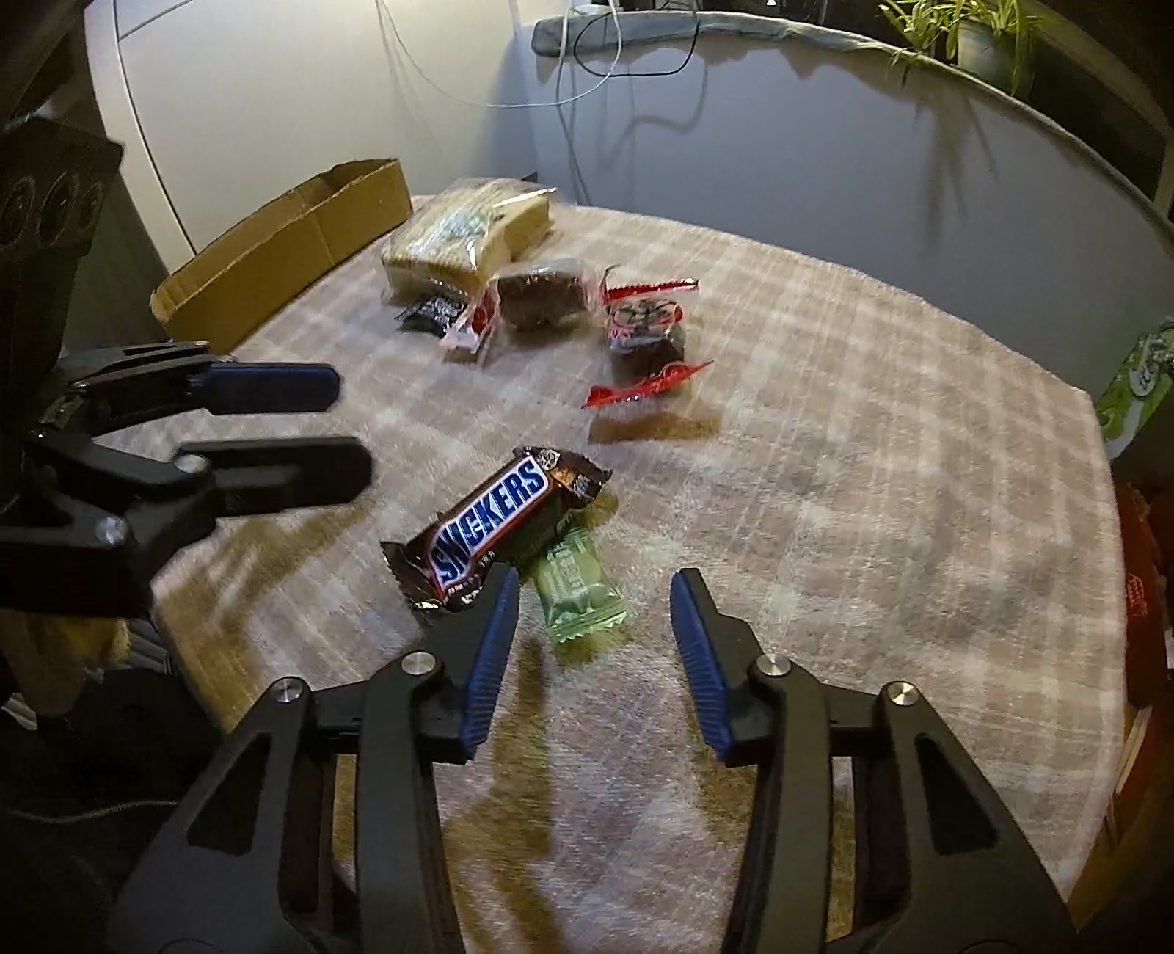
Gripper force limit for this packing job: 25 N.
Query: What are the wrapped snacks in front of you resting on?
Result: A table with a checked cloth
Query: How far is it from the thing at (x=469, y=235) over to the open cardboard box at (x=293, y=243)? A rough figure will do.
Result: 17 cm
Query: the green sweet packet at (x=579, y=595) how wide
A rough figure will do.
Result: 2 cm
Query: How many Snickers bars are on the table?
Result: There is one Snickers bar on the table.
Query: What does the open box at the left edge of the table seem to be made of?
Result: It seems to be made of cardboard.
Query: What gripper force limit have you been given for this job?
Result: 25 N
